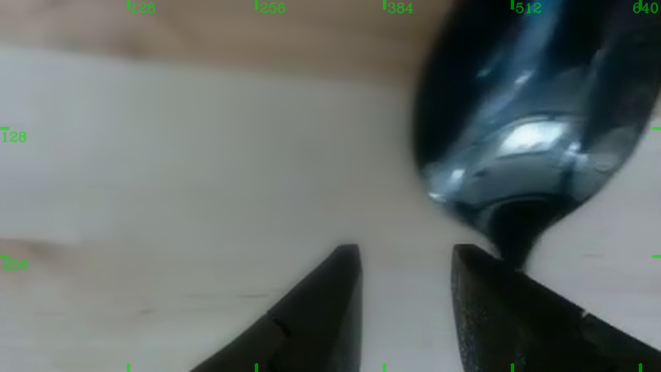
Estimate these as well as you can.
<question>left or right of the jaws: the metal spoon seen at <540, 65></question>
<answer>right</answer>
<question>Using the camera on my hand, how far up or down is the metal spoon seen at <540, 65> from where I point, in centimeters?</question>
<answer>4.0 centimetres up</answer>
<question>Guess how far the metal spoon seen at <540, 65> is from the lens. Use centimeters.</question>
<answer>9.6 centimetres</answer>
